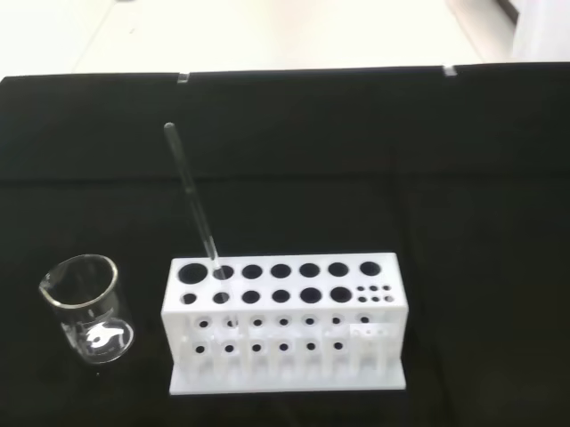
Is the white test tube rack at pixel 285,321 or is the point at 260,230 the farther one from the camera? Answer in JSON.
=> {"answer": "point at 260,230"}
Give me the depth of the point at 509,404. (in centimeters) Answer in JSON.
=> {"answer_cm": 51.4}
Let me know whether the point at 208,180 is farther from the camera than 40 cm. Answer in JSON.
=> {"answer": true}
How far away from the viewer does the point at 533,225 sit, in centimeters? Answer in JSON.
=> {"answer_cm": 69.4}
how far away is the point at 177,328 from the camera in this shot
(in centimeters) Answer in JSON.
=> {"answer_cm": 51.3}
